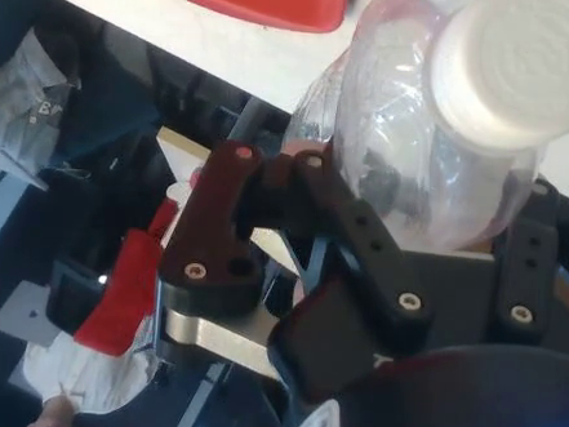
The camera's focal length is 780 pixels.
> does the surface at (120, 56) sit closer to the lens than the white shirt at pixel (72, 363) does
Yes.
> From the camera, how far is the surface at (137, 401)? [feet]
15.9 ft.
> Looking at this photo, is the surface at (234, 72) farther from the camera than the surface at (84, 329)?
No.
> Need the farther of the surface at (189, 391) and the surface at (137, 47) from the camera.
The surface at (189, 391).
